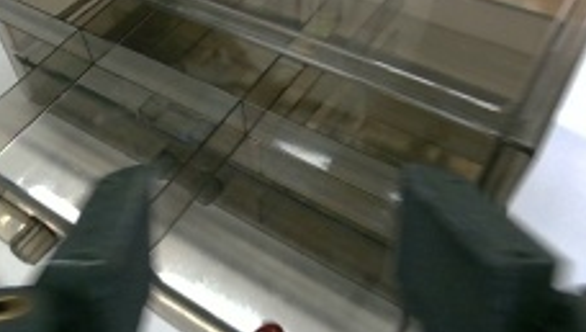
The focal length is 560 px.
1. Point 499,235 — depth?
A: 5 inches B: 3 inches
B: 3 inches
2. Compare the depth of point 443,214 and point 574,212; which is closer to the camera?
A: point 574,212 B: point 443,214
B: point 443,214
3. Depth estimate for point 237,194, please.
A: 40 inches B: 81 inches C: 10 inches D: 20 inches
C: 10 inches
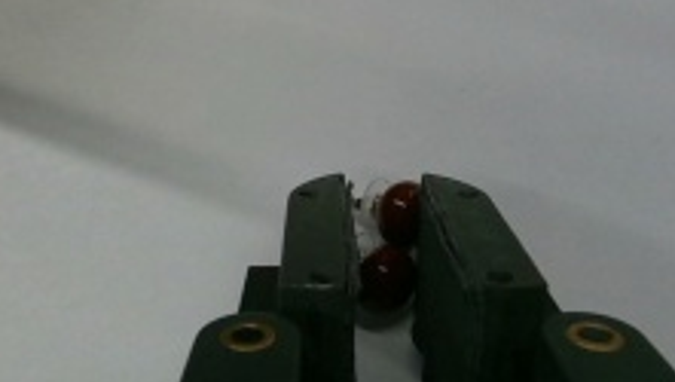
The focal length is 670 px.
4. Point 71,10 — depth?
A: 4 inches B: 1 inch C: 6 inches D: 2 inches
C: 6 inches
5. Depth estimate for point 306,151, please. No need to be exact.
5 inches
